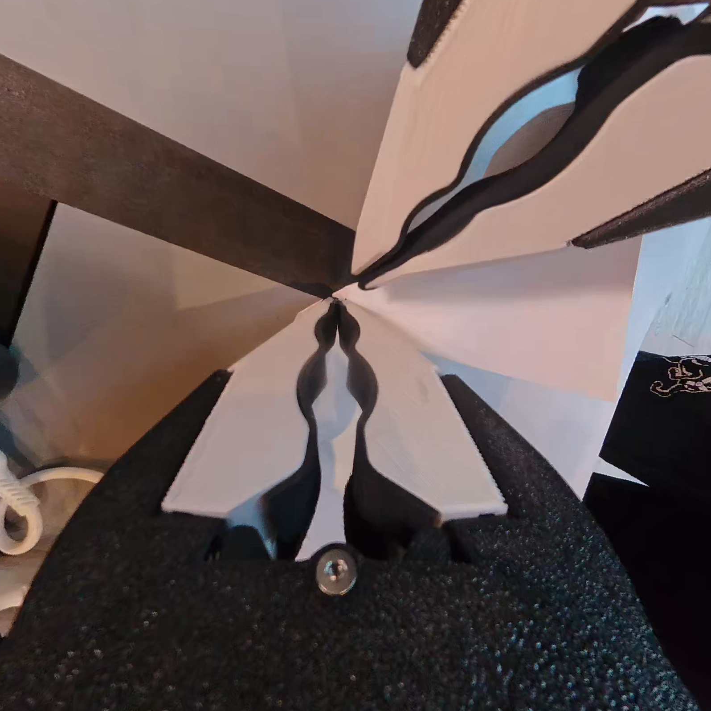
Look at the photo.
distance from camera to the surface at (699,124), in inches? 2.8
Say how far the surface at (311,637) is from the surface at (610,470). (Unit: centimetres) 69.7
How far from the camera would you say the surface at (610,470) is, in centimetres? 59.3
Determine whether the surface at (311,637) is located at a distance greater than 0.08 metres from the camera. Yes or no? no
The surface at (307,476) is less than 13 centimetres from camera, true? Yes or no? yes
